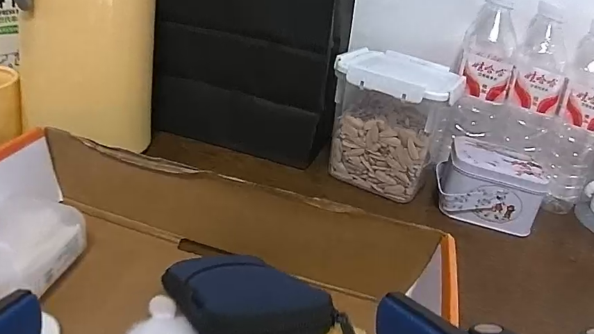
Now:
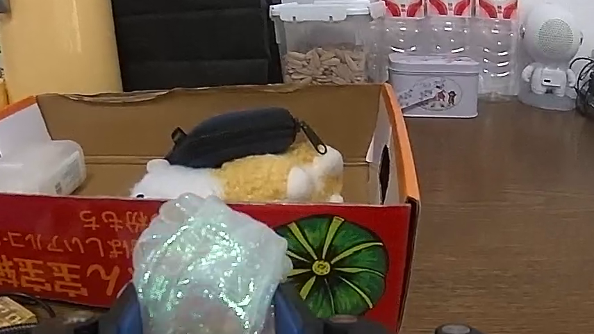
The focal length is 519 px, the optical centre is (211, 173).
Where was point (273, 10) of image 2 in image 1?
[340, 62]
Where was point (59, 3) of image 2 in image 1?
[91, 11]
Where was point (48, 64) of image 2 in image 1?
[69, 78]
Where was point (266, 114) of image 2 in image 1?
[298, 310]
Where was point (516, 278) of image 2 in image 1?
out of view
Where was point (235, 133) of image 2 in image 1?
[259, 324]
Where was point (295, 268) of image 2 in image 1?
out of view
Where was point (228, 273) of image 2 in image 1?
out of view
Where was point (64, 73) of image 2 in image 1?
[85, 91]
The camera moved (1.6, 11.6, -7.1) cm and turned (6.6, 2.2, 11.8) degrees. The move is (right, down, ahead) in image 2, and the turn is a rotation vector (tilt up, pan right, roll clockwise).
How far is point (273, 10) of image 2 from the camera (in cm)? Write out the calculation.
In image 1: (340, 62)
Lens distortion: too large to triangulate
Depth ≈ 57.3 cm
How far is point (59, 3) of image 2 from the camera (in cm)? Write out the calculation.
In image 1: (91, 11)
Lens distortion: too large to triangulate
Depth ≈ 52.5 cm
